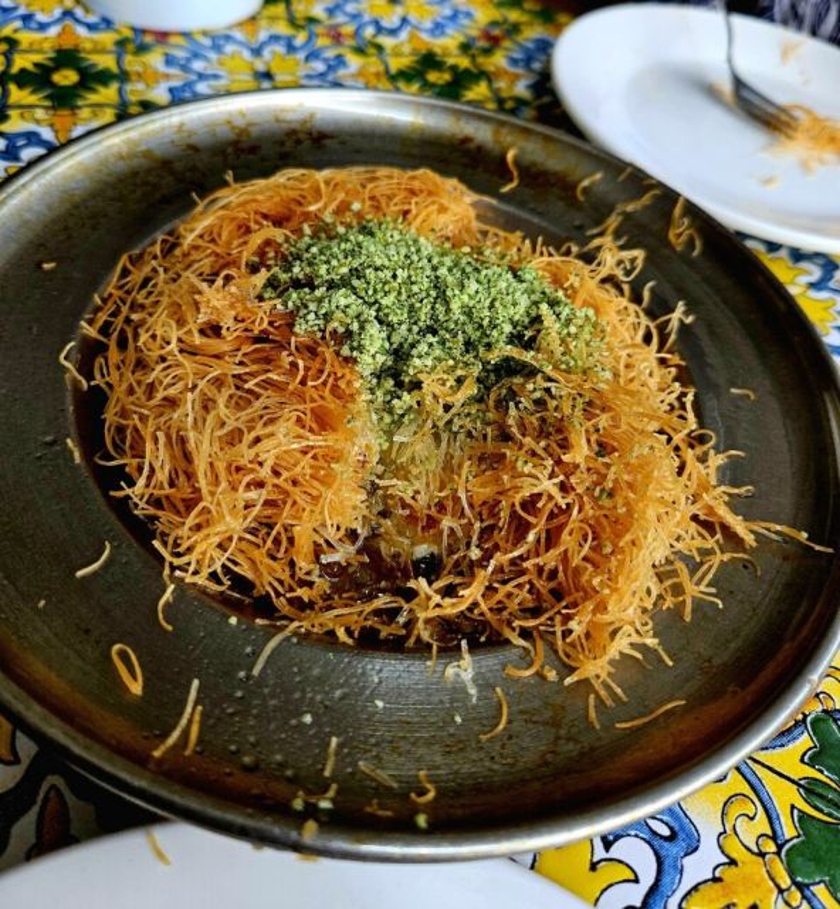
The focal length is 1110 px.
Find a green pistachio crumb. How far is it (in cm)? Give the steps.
Position in the image: (422, 311)
Endpoints: (268, 277), (598, 348)
Size in pixels = sqrt((598 - 268)^2 + (348 - 277)^2) = 338 px
Physical size: about 8.0 cm
Depth = focal length * physical size / size in pixels = 1110 * 8.0 / 338 = 26.3 cm
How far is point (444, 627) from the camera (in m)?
0.25
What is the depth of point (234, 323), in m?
0.26
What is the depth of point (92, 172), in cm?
28.2
